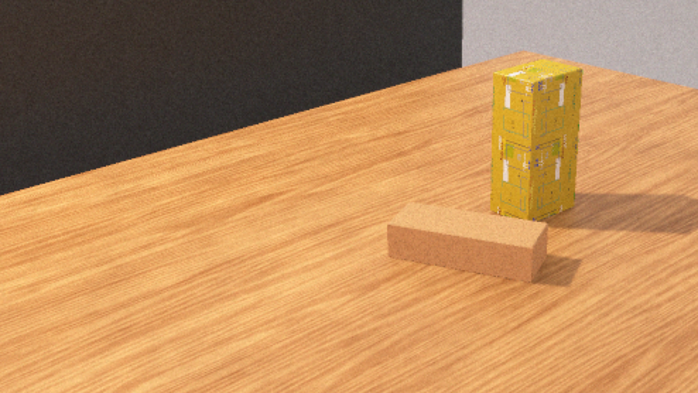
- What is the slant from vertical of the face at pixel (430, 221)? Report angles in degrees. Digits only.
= 90
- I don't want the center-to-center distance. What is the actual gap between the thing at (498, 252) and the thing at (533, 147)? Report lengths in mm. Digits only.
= 46
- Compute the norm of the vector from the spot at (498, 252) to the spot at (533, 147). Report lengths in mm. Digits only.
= 104
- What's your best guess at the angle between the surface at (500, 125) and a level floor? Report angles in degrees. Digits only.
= 90
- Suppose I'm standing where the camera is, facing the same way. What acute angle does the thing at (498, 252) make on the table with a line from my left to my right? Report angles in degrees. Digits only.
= 26
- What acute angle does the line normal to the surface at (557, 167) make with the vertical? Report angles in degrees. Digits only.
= 90
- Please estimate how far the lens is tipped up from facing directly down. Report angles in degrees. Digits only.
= 66
